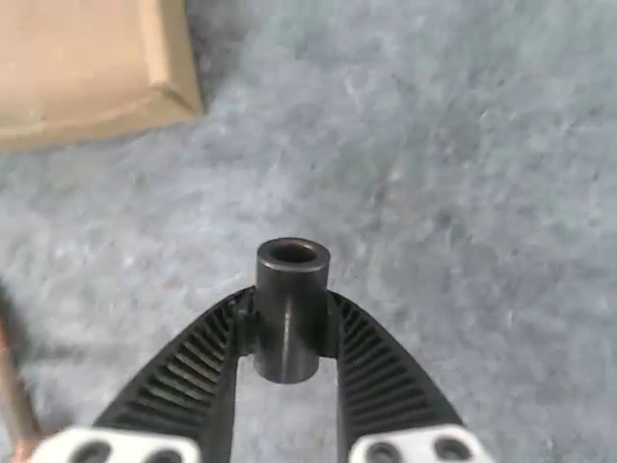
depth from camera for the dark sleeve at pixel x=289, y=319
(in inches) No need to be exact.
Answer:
Around 4 inches.
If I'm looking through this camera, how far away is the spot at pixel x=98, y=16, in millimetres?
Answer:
The spot at pixel x=98, y=16 sits about 160 millimetres away.
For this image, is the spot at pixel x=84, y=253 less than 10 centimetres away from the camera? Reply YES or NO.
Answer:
NO
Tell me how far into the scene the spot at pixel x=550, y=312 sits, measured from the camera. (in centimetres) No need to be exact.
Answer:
Depth: 15 centimetres.
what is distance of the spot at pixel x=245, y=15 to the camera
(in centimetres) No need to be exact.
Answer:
Looks like 16 centimetres.
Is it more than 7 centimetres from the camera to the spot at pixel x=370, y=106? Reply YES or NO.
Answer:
YES
